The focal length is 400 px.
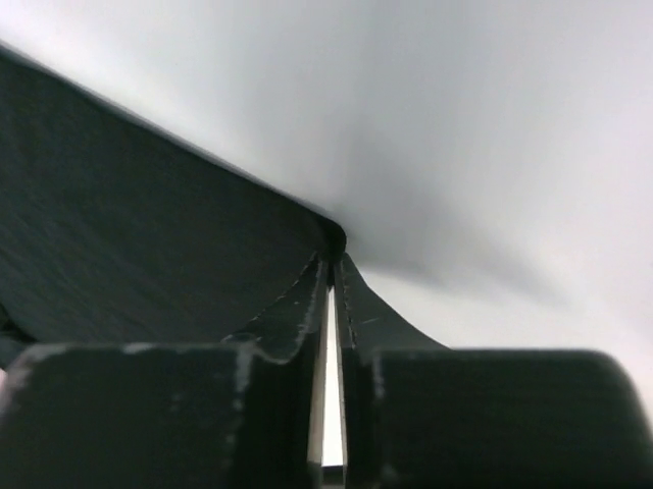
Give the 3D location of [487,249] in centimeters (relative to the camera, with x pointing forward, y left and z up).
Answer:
(14.4, -5.6, -0.1)

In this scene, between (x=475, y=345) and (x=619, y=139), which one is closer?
(x=619, y=139)

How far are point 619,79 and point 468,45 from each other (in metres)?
0.040

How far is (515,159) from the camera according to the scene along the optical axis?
121 millimetres

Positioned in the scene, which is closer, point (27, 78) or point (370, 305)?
point (370, 305)

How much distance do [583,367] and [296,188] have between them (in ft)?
0.434

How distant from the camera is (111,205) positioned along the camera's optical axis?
0.700ft

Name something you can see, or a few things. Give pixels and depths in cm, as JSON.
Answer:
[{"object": "cloth", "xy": [134, 246], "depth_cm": 22.6}]

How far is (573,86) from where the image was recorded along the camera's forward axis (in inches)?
4.13

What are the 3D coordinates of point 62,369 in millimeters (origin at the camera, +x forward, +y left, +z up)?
(36, 26, -12)

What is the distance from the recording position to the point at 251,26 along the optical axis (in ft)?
0.415

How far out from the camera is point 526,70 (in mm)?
107

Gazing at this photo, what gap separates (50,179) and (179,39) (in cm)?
13.7

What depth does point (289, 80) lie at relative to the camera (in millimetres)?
133

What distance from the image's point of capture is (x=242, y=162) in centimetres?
16.0

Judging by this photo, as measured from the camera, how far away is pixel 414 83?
11.9 cm

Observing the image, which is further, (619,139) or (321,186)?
(321,186)

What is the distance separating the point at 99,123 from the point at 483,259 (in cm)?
17.8
